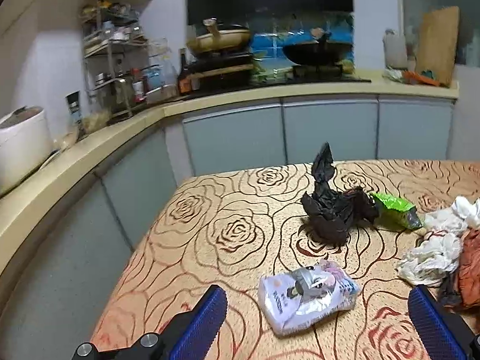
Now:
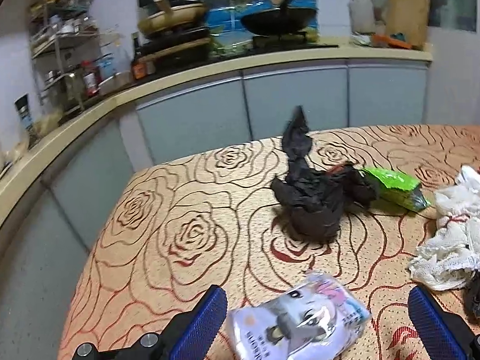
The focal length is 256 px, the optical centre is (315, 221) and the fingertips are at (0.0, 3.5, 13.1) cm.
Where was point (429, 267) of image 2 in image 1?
[411, 267]
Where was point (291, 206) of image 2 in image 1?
[314, 214]
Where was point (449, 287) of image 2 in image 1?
[425, 283]
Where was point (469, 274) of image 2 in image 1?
[442, 275]
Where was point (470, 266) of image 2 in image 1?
[441, 268]
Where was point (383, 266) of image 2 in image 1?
[378, 265]
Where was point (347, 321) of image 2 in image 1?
[342, 288]
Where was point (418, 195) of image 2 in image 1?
[414, 217]
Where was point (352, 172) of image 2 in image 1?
[360, 194]
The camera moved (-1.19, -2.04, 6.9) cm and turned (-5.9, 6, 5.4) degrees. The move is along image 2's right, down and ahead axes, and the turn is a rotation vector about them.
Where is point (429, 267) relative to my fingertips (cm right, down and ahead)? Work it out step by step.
Match in image 1: (411, 267)
Lens distortion: large, but it has little effect on this depth
Corrected for the turn = (411, 267) rotated by (5.9, -6, -5.4) degrees = (383, 232)
Shift in x = 383 - 429 = -46 px
Pixels from centre = 383 - 315 = 68 px
Depth = (focal length * move right - pixels from centre * move ahead) / shift = (256 * (-1.19) - 68 * 6.9) / (-46) = (-304.64 - 469.2) / (-46) = -773.84 / (-46) = 16.8 cm
Right of the camera ≈ 8.2 cm
Down from the camera ≈ 3.3 cm
Offset = (right, down, depth) - fingertips = (8.2, 3.3, 16.8) - (0.0, 3.5, 13.1) = (8.2, -0.2, 3.7) cm
Between the fingers? no
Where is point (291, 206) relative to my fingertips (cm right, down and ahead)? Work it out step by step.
Match in image 1: (314, 214)
Lens distortion: small
Corrected for the turn = (314, 214) rotated by (5.9, -6, -5.4) degrees = (285, 189)
Shift in y = 189 - 206 = -17 px
Pixels from centre = 189 - 221 = -32 px
Depth = (focal length * move down - pixels from centre * move ahead) / shift = (256 * (-2.04) - (-32) * 6.9) / (-17) = (-522.24 - (-220.8)) / (-17) = -301.44 / (-17) = 17.7 cm
Right of the camera = (x - centre x) * depth / focal length = (291 - 315) * 17.7 / 256 = -1.7 cm
Down from the camera = (y - centre y) * depth / focal length = (206 - 221) * 17.7 / 256 = -1.0 cm
Offset = (right, down, depth) - fingertips = (-1.7, -1.0, 17.7) - (0.0, 3.5, 13.1) = (-1.7, -4.5, 4.6) cm
Between the fingers? no
